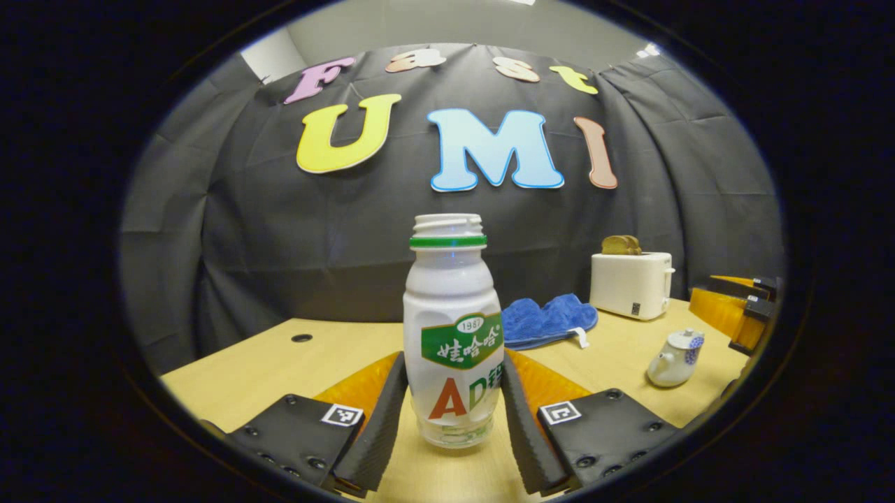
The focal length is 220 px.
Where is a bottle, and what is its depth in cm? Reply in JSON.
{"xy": [452, 304], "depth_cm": 9.4}
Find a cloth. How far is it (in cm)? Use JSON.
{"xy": [535, 325], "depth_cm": 39.9}
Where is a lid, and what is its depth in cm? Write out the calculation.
Location: (442, 229)
Edge pixels: (414, 230), (481, 230)
Span in the image = 481 - 414 = 67 px
True span ≈ 3.2 cm
Distance = focal length · true span / span in the image = 220 · 3.2 / 67 = 10.5 cm
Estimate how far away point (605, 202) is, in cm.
59.7
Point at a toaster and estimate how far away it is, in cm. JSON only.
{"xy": [629, 276], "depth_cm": 40.4}
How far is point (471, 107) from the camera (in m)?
0.557
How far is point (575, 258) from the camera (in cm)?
59.0
